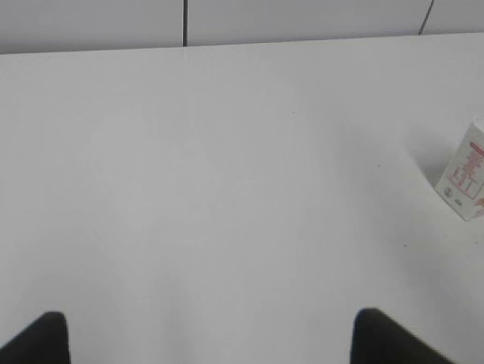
<question>Is the gripper going to be short of the bottle even after moving 10cm in the direction it points?</question>
<answer>yes</answer>
<question>For alignment with the bottle, is a left correction of the hand required?</question>
<answer>no</answer>
